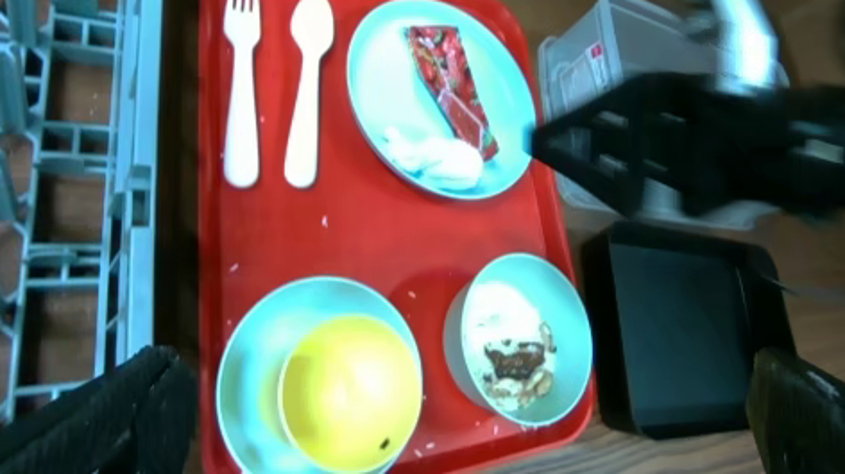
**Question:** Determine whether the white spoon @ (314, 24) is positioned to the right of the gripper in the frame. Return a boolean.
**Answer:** False

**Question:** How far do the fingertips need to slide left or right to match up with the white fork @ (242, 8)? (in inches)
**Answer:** 6.6 left

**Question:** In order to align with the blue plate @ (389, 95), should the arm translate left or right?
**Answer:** left

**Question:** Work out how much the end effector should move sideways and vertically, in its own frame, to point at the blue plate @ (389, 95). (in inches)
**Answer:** 2.7 left, 3.1 down

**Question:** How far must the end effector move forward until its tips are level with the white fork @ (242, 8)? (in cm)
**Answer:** 35.9

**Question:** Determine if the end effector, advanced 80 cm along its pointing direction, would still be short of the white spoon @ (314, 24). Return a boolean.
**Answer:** False

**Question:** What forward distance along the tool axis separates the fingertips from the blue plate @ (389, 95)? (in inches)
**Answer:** 14.9

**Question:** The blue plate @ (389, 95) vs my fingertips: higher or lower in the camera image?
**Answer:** Higher

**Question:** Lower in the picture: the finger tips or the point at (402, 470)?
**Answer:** The point at (402, 470)

